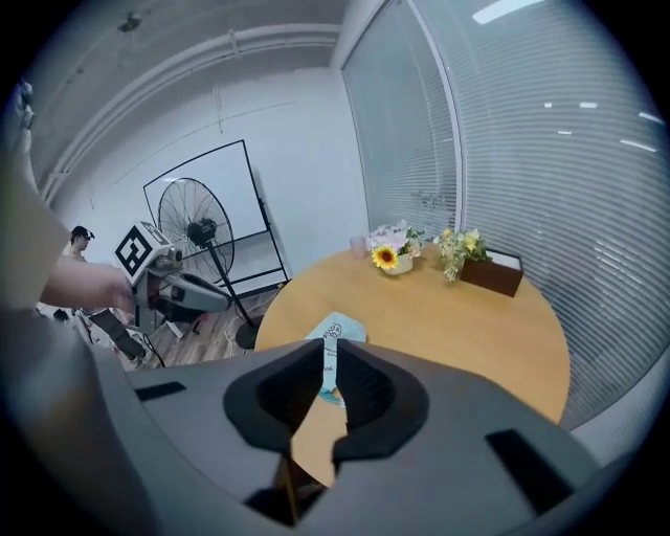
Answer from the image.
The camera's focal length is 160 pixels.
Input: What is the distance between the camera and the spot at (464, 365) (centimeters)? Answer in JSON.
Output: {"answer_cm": 25.4}
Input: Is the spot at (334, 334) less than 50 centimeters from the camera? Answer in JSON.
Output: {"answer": true}
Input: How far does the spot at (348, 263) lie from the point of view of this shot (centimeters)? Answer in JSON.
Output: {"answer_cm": 77.5}
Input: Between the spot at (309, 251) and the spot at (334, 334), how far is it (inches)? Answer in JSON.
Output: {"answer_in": 72.1}
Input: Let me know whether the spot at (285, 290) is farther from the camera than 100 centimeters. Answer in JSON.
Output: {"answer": false}
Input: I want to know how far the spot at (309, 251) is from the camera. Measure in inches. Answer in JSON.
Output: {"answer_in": 84.4}
